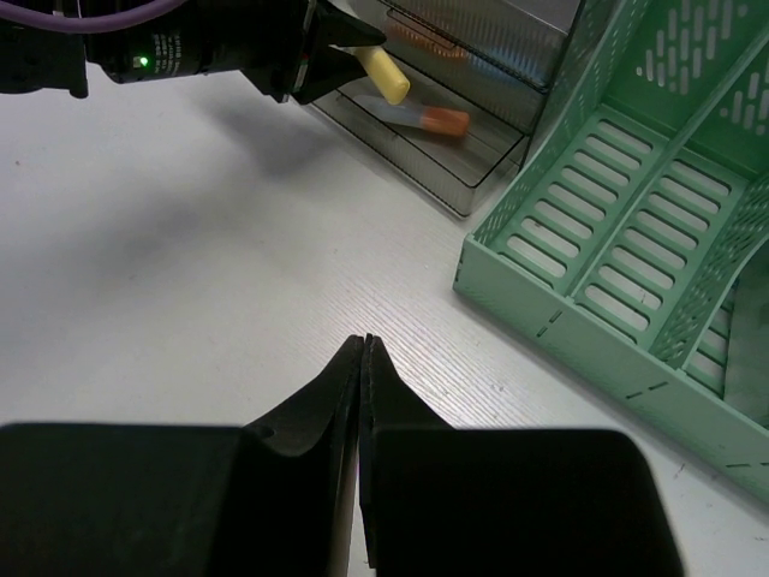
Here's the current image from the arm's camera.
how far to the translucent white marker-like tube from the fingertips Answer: 35.8 centimeters
